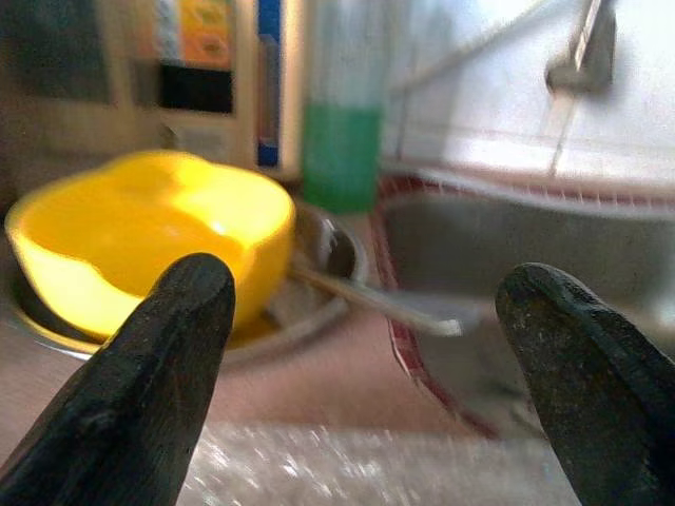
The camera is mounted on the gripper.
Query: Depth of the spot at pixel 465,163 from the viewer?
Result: 0.506 m
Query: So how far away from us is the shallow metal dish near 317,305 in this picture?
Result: 0.193 m
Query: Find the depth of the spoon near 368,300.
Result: 0.180 m
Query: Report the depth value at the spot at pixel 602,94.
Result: 0.474 m
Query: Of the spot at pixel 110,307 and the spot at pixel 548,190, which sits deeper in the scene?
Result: the spot at pixel 548,190
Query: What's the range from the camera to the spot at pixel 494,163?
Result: 0.508 m
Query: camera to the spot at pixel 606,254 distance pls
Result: 0.466 m
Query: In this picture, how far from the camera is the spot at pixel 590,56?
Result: 0.398 m
